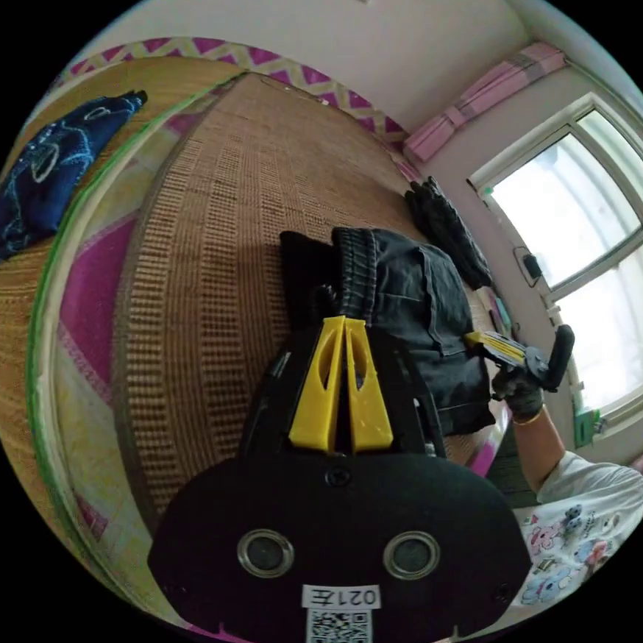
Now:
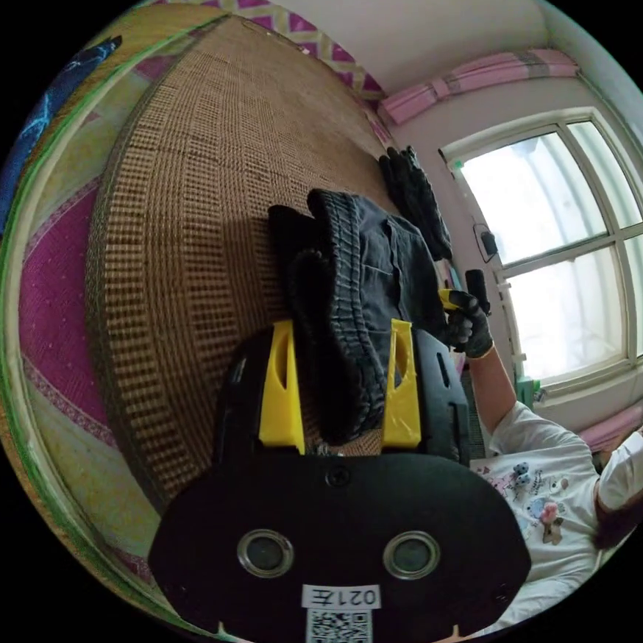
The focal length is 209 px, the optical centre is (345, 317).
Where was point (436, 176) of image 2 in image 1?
[468, 206]
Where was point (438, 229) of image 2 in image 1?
[471, 254]
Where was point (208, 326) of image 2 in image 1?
[213, 326]
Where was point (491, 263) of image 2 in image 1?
[537, 287]
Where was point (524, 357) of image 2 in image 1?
[582, 386]
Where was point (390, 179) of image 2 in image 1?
[415, 211]
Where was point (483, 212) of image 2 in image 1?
[521, 235]
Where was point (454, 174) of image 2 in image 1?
[486, 202]
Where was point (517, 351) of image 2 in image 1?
[575, 380]
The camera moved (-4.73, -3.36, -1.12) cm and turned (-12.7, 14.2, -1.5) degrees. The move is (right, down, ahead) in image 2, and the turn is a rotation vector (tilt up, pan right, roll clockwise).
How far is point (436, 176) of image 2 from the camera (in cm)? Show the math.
In image 1: (468, 206)
Lens distortion: too large to triangulate
Depth by eye ≈ 127.7 cm
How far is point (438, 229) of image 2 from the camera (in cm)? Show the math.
In image 1: (471, 254)
Lens distortion: too large to triangulate
Depth by eye ≈ 64.0 cm
